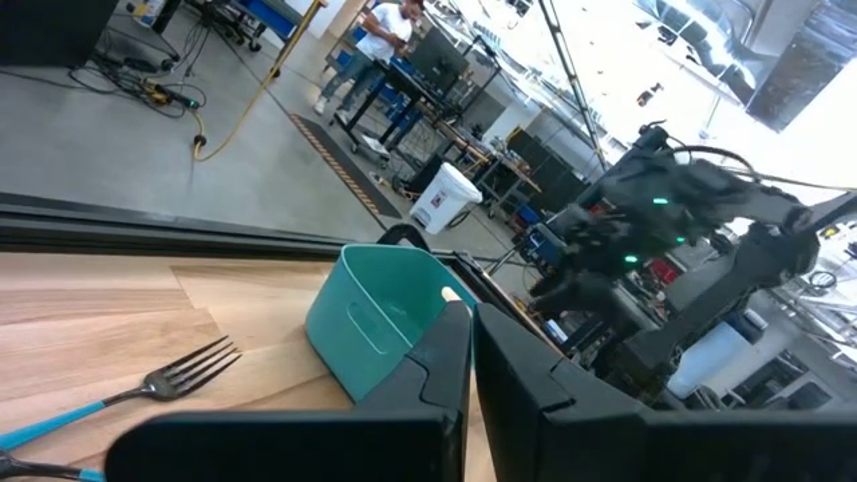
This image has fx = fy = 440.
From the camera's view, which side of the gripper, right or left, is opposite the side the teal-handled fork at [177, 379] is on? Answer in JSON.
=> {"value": "right"}
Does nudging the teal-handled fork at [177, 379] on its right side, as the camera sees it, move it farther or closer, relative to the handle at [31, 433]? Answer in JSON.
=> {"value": "closer"}
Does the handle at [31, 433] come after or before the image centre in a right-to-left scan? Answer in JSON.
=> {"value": "after"}
